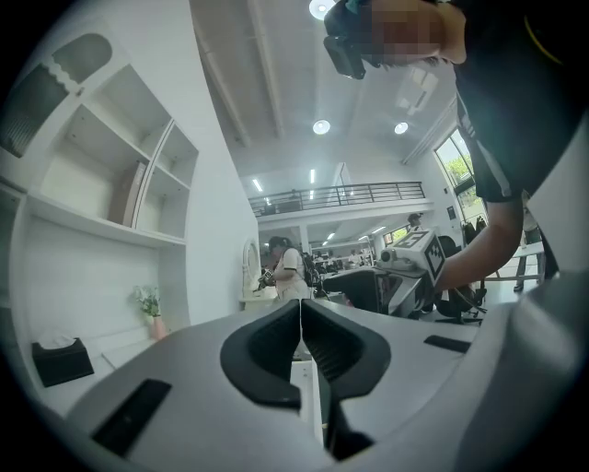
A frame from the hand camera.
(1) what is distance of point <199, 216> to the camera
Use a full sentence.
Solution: Point <199, 216> is at a depth of 0.925 m.
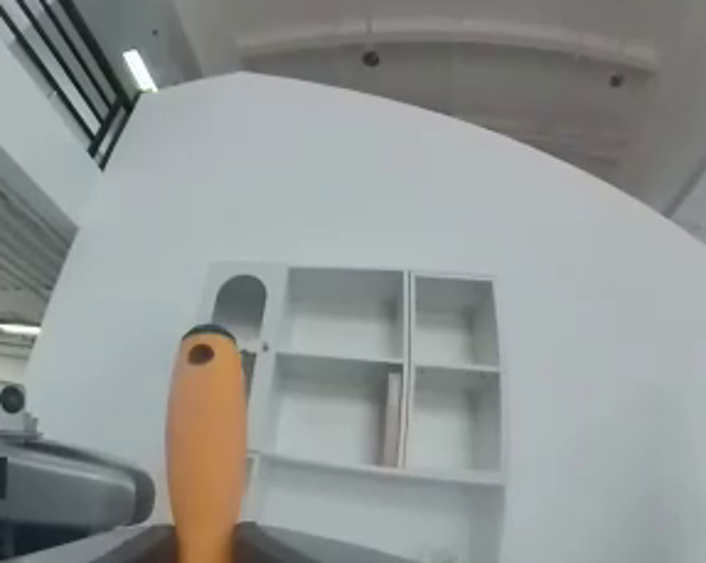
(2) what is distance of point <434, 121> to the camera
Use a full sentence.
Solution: Point <434, 121> is at a depth of 2.036 m.
